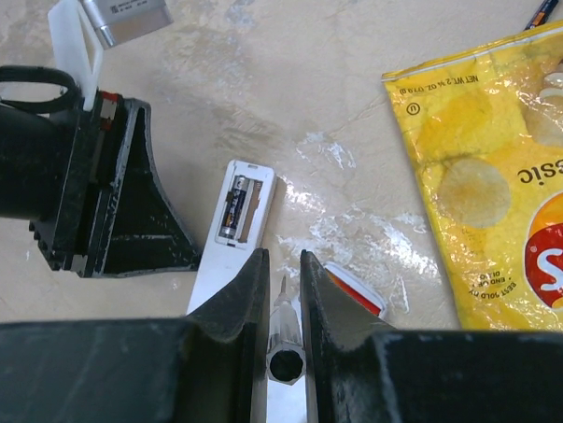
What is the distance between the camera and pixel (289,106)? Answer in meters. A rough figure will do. Pixel (289,106) sits about 0.29 m away.
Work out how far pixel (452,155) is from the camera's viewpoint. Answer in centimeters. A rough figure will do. Somewhere near 24 cm.
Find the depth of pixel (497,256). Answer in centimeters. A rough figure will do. The depth is 21 cm.
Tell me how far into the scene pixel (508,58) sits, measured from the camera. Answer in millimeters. 245 mm.
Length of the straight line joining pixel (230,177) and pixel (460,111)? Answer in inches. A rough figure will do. approx 7 in
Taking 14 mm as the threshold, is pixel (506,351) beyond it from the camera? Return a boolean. true
